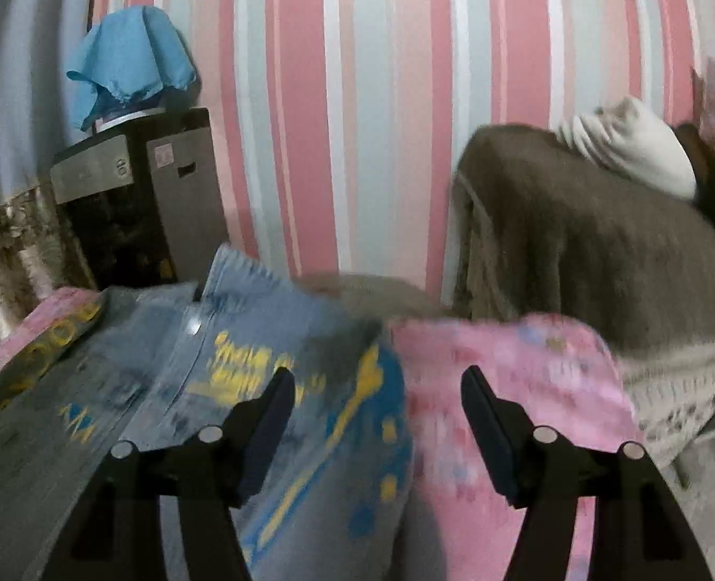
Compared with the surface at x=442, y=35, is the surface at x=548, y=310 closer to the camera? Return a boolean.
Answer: true
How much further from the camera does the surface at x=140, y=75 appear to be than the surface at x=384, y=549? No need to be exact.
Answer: The surface at x=140, y=75 is 31 cm farther back.
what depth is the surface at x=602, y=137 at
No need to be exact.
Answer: Roughly 37 cm.
